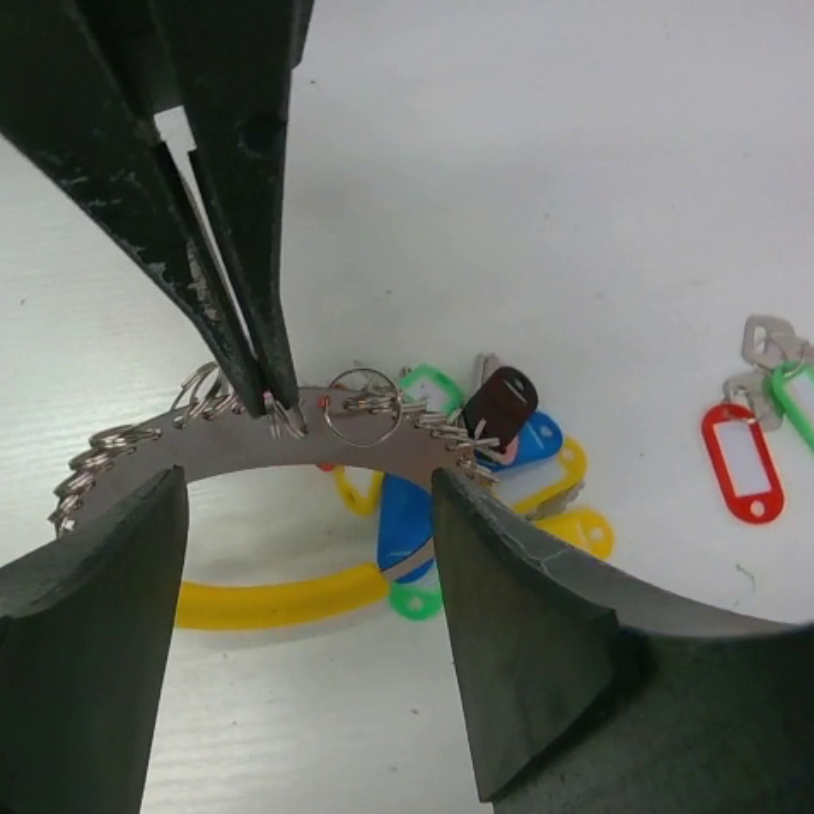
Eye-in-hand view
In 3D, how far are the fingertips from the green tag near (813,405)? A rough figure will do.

0.23 m

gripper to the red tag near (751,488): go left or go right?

Right

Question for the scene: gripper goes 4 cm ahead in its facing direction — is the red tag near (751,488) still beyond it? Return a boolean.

True

